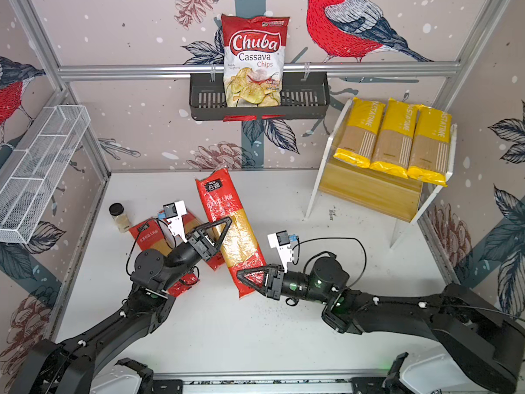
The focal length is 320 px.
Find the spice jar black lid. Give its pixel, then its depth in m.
(116, 209), 1.001 m
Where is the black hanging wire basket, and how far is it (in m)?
(306, 95), 0.962 m
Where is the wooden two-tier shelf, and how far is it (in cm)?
(367, 187), 98.9 cm
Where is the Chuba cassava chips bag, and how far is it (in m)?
(253, 68), 0.878 m
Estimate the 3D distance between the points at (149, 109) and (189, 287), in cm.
61.0
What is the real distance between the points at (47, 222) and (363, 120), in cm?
95.2
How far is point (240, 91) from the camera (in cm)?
88.9
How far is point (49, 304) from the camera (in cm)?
92.2
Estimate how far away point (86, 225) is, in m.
1.14
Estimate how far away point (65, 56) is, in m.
0.93
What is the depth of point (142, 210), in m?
1.12
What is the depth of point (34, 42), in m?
0.86
